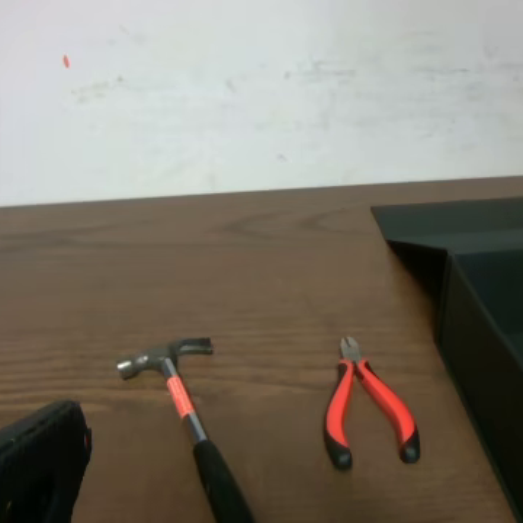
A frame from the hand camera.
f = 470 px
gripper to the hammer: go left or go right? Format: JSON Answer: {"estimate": "left"}
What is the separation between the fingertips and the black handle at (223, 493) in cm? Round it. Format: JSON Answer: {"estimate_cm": 19}
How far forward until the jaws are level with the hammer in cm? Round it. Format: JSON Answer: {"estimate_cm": 20}
